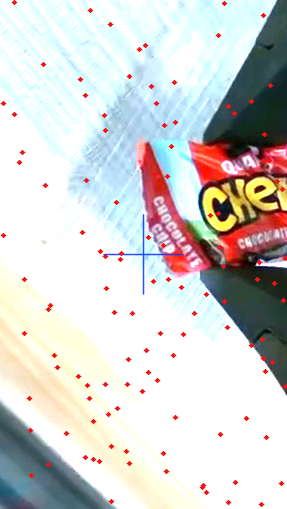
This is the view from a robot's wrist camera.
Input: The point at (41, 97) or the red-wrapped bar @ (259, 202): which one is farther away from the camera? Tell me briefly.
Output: Probably the point at (41, 97).
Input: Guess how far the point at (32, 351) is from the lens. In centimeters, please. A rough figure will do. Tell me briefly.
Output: 14 centimeters, roughly.
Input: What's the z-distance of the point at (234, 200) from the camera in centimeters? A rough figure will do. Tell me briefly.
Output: Approximately 9 centimeters.
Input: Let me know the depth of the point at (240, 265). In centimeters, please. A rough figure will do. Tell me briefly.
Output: Looks like 10 centimeters.
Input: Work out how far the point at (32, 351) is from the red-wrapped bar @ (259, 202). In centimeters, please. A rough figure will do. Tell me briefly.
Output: roughly 9 centimeters
